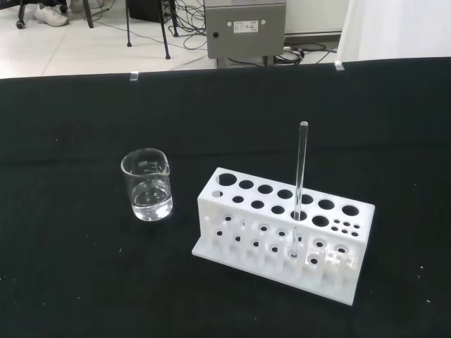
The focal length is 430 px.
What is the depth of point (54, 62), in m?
2.86
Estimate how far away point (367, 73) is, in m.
1.03
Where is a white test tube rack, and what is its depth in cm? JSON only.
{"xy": [281, 232], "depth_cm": 56.9}
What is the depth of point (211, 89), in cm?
99.5
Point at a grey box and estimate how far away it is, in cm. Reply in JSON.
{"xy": [245, 26], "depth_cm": 252.4}
